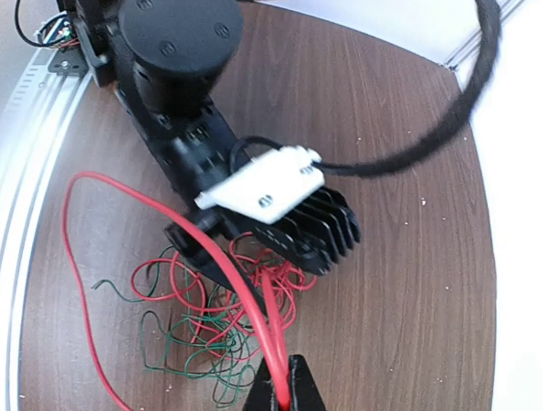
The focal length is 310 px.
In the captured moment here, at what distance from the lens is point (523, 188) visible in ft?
1.436

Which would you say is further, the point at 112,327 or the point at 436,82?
the point at 436,82

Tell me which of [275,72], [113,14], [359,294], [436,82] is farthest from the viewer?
[436,82]

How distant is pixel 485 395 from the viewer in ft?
1.211

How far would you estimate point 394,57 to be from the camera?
1.810ft

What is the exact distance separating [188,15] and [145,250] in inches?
10.65

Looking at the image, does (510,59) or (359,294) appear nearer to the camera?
(359,294)

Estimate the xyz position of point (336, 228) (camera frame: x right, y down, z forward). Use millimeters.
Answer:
(26, 10, 129)

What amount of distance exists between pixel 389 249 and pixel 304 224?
31.5 centimetres

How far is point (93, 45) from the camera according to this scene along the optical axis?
0.539 ft

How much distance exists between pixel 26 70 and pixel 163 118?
1.277 ft

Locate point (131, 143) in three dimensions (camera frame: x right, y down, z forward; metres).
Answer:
(-0.181, -0.078, 0.359)

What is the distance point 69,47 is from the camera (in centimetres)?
36.5

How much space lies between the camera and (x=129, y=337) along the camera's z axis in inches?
11.44

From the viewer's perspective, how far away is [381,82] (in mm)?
512

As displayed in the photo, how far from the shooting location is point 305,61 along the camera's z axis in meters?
0.477

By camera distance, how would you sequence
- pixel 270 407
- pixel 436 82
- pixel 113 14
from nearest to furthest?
1. pixel 270 407
2. pixel 113 14
3. pixel 436 82

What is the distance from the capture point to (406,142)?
1.569 feet

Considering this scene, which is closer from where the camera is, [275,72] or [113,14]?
[113,14]

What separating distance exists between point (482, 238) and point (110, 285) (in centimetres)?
57.4

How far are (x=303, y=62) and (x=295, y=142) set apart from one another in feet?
0.529

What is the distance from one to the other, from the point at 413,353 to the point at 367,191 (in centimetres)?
24.1

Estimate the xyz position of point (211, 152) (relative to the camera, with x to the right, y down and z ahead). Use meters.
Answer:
(-0.039, -0.034, 0.191)
